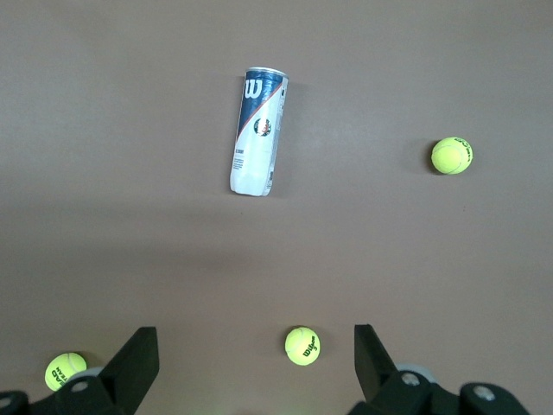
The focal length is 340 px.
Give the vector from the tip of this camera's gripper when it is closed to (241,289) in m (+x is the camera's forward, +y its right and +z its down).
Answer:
(0.498, -0.062, 0.099)

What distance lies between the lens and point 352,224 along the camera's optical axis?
648mm

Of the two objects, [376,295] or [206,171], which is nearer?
[206,171]

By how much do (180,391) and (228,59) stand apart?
66.6 centimetres

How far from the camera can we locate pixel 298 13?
1.938 ft

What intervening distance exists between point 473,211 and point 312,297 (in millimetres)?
359

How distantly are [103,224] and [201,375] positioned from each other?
14.36 inches

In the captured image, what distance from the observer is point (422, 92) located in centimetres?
61.5

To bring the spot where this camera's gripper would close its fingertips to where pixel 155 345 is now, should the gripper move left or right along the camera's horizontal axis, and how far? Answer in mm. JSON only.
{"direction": "left", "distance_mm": 45}

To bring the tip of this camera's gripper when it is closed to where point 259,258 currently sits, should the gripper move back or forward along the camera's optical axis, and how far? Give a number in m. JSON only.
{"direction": "forward", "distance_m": 0.490}

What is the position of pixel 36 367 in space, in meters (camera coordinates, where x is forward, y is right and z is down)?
(0.675, -0.492, 0.322)

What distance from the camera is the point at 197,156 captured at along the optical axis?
2.047 ft

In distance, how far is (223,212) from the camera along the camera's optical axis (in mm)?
640

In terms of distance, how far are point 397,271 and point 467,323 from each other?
191mm

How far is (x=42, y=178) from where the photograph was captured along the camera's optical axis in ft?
2.04

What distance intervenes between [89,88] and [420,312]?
76.8cm

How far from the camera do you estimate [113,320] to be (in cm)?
66.5

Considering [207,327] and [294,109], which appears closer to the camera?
[294,109]

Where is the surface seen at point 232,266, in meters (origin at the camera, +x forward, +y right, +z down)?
(0.655, -0.089, 0.113)

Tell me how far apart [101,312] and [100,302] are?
0.072 feet

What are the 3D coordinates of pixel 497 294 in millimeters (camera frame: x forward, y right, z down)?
(675, 446, 174)

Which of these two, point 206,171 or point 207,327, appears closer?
point 206,171

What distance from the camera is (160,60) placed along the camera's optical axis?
1.960 ft

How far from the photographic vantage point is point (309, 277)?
66.1 centimetres

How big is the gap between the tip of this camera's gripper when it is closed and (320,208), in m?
0.49
